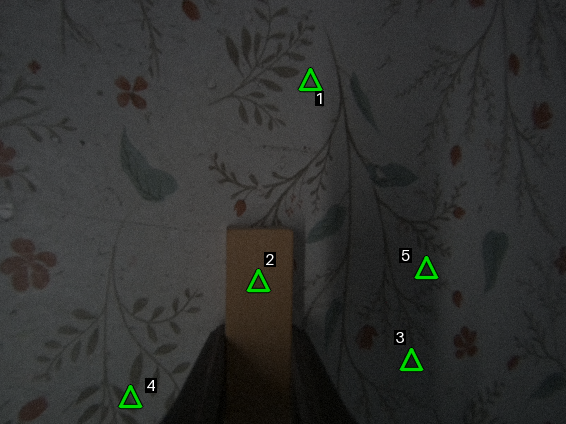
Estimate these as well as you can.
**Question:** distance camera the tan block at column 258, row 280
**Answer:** 8.6 centimeters

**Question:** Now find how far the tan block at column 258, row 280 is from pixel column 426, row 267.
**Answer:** 9.0 centimeters

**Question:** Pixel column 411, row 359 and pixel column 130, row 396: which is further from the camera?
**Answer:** Pixel column 411, row 359

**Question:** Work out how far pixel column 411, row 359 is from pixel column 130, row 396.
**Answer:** 12.8 centimeters

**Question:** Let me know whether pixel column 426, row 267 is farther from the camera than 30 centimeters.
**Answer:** No

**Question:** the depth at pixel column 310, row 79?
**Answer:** 10.6 centimeters

